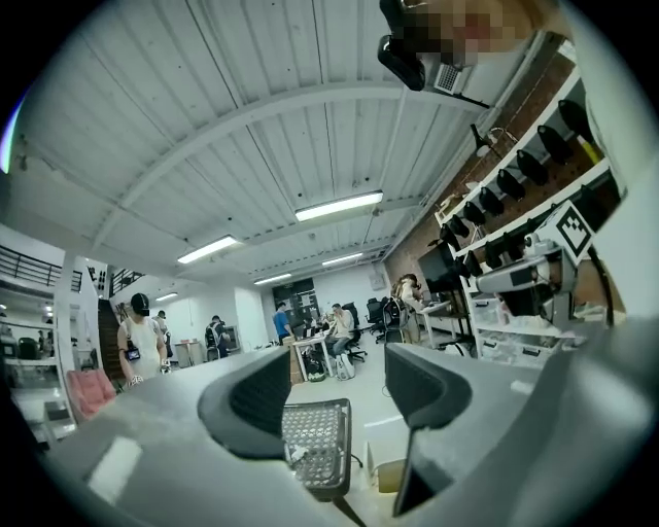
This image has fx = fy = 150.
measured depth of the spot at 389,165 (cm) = 180.8
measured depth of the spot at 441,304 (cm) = 248.1
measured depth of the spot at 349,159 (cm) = 163.1
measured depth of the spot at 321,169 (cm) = 170.5
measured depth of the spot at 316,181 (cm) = 188.4
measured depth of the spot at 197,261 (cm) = 267.8
